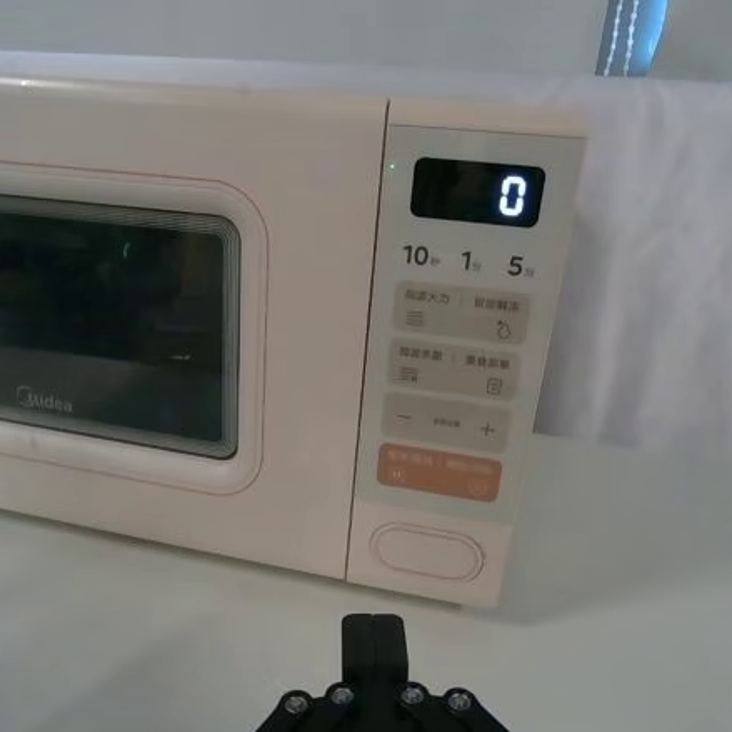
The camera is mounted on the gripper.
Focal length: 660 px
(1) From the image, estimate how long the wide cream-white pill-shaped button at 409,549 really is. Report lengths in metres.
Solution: 0.057 m.
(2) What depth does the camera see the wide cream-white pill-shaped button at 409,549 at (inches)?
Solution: 13.2 in.
